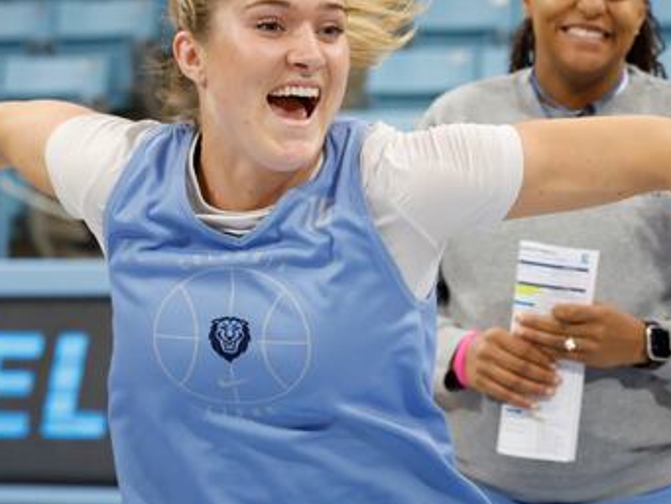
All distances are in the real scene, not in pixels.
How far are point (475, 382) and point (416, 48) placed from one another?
8046mm

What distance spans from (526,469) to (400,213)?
84 centimetres

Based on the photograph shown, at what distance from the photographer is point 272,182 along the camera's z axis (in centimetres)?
231

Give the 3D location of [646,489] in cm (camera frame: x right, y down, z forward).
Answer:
(54, 42, 280)

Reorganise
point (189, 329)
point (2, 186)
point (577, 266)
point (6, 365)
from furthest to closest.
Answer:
1. point (2, 186)
2. point (6, 365)
3. point (577, 266)
4. point (189, 329)

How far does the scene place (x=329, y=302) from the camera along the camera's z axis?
210 centimetres

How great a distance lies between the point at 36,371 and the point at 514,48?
11.0 feet

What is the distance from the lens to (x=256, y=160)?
7.38ft

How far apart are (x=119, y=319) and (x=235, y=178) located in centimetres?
27

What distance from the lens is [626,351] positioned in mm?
2729

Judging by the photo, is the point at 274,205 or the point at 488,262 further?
the point at 488,262

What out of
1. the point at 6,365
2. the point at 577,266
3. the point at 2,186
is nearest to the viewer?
the point at 577,266

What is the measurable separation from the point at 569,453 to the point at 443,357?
0.28 metres

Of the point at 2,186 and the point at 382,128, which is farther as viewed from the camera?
the point at 2,186

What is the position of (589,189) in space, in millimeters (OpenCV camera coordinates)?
(333, -81, 2085)

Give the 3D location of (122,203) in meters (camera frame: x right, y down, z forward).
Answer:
(-0.30, -0.07, 2.29)

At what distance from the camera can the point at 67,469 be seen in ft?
20.0

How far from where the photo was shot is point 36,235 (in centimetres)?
757

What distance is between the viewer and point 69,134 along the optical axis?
2367mm

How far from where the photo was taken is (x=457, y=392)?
9.59 feet

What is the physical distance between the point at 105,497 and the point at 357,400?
416cm

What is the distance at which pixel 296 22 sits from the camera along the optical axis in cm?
226

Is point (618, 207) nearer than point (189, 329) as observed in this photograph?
No
